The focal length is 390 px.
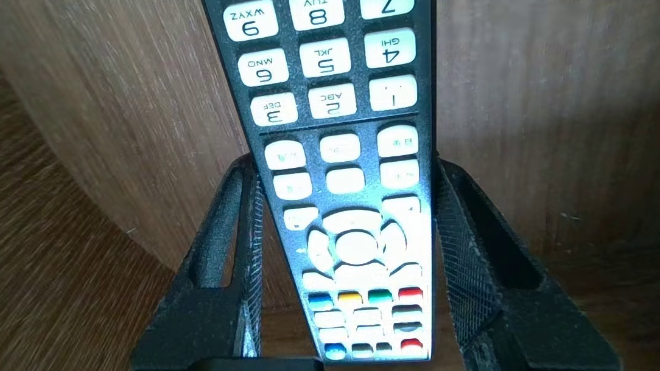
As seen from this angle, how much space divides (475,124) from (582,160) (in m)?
0.053

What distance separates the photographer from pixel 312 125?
0.312 ft

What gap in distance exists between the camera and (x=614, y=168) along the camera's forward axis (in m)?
0.177

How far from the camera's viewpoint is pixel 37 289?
14.2cm

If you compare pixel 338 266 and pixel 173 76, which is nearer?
pixel 338 266

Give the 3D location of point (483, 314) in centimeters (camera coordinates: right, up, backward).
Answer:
(3.0, -2.5, -7.8)

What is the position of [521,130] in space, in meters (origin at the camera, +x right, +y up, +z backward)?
(0.081, 0.023, -0.168)

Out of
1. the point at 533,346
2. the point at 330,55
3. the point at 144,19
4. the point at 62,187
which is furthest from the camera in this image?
the point at 62,187

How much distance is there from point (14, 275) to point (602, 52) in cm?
23.4

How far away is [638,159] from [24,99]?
264mm

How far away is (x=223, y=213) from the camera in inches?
3.68

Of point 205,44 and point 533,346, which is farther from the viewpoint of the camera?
point 205,44

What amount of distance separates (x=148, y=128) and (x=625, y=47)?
0.191 m

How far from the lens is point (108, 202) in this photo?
0.604 feet

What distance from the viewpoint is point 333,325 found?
0.129m

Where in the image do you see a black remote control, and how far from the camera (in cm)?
(339,116), 9.4 cm

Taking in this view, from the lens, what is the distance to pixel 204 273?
3.20 inches

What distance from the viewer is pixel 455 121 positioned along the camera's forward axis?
0.165 meters
